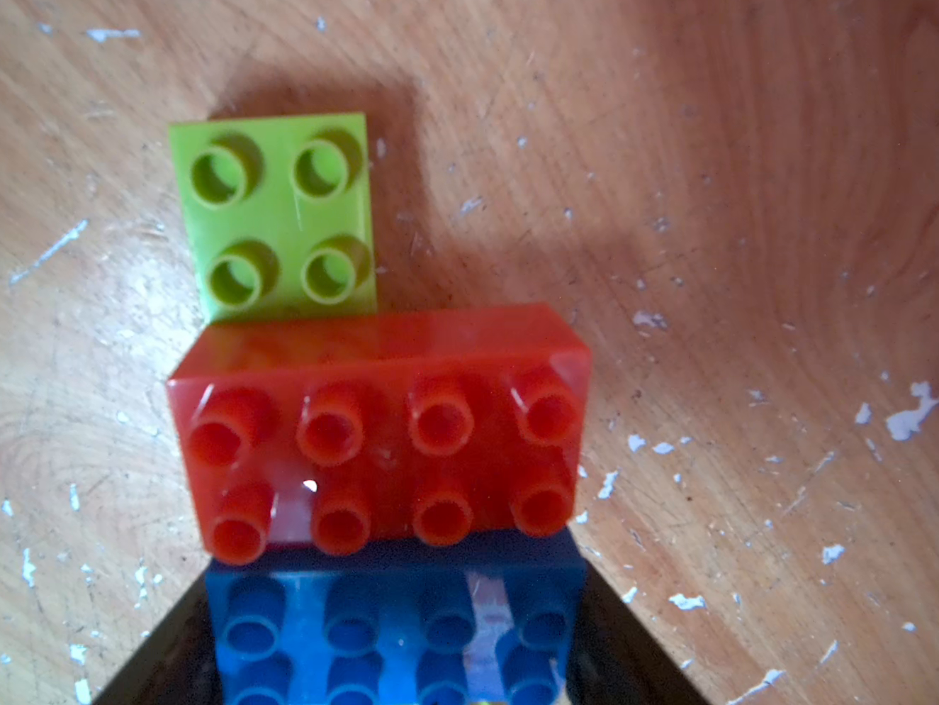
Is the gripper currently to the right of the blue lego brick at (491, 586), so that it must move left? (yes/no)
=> No
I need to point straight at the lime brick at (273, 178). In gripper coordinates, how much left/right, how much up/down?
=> Left 2.2 cm, up 7.1 cm
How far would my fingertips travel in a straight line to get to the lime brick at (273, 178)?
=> 7.7 cm
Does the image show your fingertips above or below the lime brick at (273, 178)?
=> Below
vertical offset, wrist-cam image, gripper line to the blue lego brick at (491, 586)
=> Up 1.4 cm
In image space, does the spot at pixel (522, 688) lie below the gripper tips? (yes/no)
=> Yes
